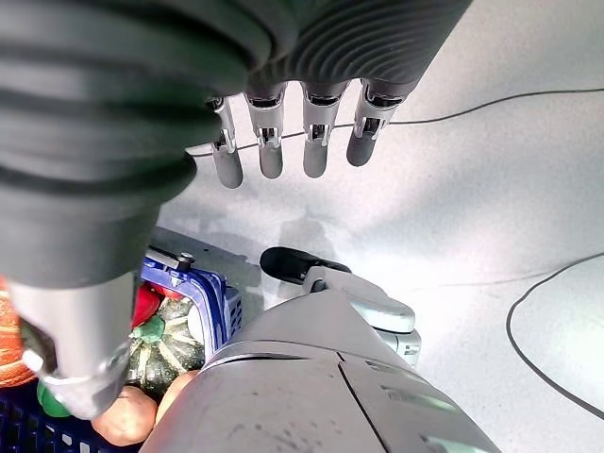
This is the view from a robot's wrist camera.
Operator: Point (389, 138) from point (458, 61), distance, in meters? Reply in plain English.
Robot: The 3D distance between point (389, 138) and point (458, 61) comes to 0.207 metres.
Operator: distance camera point (214, 383)
[meters] Reply in plain English.
Robot: The distance from the camera to point (214, 383) is 0.114 metres.
Operator: Next, the distance between point (421, 119) and point (511, 244). [meters] Reply in plain English.
Robot: The 3D distance between point (421, 119) and point (511, 244) comes to 0.305 metres.
Operator: Does point (511, 244) sit beyond the 0.3 metres mark from the camera?
Robot: Yes
Operator: Point (421, 119) farther than point (385, 109) by, in meters? Reply in plain English.
Robot: The distance from the camera to point (421, 119) minus the distance to point (385, 109) comes out to 0.484 metres.
Operator: I'd like the distance from the camera to point (389, 138). [meters] Reply in plain English.
Robot: From the viewpoint of this photo, point (389, 138) is 0.623 metres away.
Operator: Would you say point (458, 61) is behind point (333, 426), depth-wise, from the camera's view?
Robot: Yes
